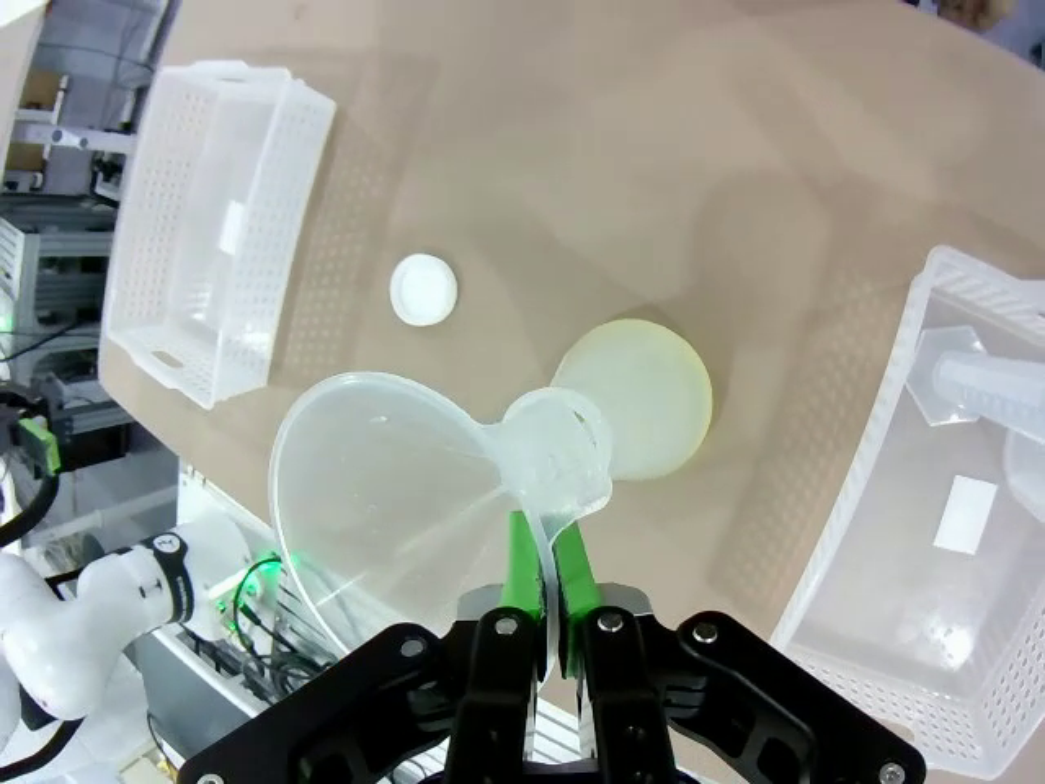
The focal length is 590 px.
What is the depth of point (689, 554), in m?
0.39
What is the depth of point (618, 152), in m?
0.37
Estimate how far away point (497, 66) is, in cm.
39.6
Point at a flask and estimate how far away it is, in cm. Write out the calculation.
Location: (635, 400)
Opposite edges: (596, 327), (687, 463)
Size in the image = √((687 − 596)² + (463 − 327)²) = 164 px
Physical size ≈ 10.7 cm
Distance from the camera = focal length × physical size / size in the image = 590 × 10.7 / 164 = 38.5 cm
